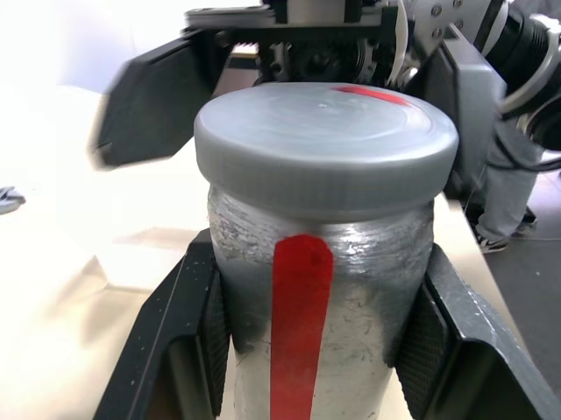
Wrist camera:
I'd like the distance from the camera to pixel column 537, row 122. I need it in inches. Roughly 10.1 inches.
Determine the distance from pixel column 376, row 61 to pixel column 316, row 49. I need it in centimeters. Roughly 2.3 centimeters.
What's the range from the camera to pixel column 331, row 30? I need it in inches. Roughly 4.3 inches.
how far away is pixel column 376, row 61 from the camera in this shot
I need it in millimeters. Roughly 127 millimeters.
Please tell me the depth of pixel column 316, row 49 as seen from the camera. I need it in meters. Roughly 0.122 meters.
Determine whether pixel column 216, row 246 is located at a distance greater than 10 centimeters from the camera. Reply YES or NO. NO.
